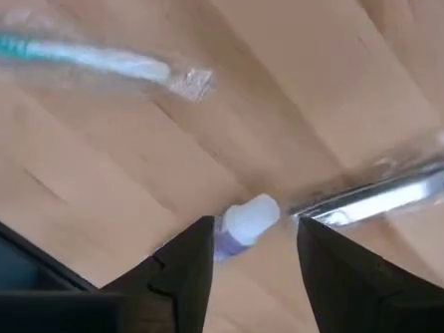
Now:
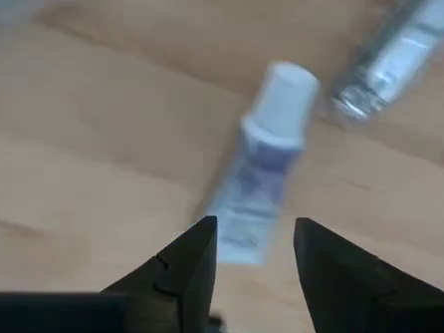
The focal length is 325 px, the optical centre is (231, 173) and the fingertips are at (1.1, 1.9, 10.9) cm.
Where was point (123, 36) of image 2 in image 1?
[192, 125]
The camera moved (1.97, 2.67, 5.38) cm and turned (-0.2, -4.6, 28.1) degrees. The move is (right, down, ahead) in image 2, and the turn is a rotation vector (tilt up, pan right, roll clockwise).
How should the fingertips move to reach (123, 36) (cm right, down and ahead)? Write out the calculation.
Same point in image 1: (192, 125)
Lens distortion: small
Without the rotation = (192, 125) rotated by (0.2, 4.6, -28.1) degrees = (199, 142)
Parallax in y = 142 - 36 = 106 px
Pixels from centre = 142 - 173 = -31 px
Depth = (focal length * move down - pixels from centre * move ahead) / parallax = (325 * 2.67 - (-31) * 5.38) / 106 = (867.75 - (-166.78)) / 106 = 1034.53 / 106 = 9.8 cm
Right of the camera = (x - centre x) * depth / focal length = (123 - 231) * 9.8 / 325 = -3.3 cm
Down from the camera = (y - centre y) * depth / focal length = (36 - 173) * 9.8 / 325 = -4.1 cm
Offset = (right, down, depth) - fingertips = (-3.3, -4.1, 9.8) - (1.1, 1.9, 10.9) = (-4.4, -6.0, -1.1) cm
Between the fingers? no
